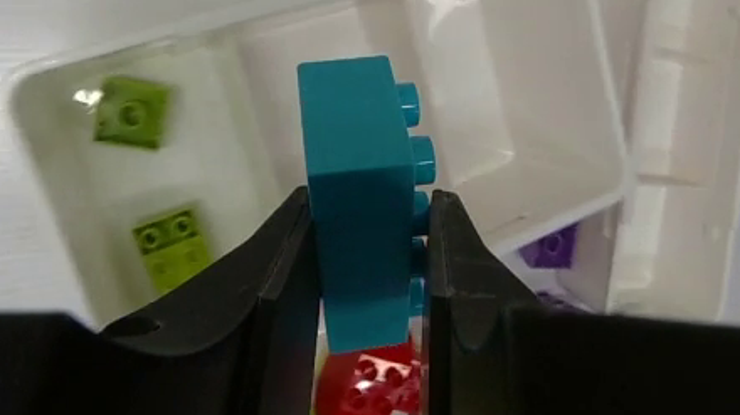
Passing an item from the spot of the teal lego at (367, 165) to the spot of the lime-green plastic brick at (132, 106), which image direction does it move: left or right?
left
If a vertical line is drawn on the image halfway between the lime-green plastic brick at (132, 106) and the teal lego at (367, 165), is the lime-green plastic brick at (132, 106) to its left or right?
left
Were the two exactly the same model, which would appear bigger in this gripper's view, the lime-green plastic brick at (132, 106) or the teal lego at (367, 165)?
the teal lego
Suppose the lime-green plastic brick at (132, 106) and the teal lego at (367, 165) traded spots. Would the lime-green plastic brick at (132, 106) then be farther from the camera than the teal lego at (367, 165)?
no
